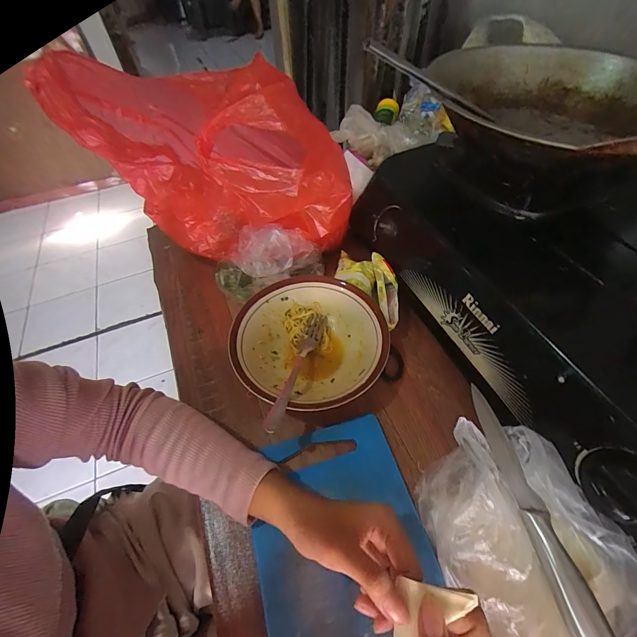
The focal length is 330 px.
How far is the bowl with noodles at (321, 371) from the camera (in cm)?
38.7
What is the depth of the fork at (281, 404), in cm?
36.4
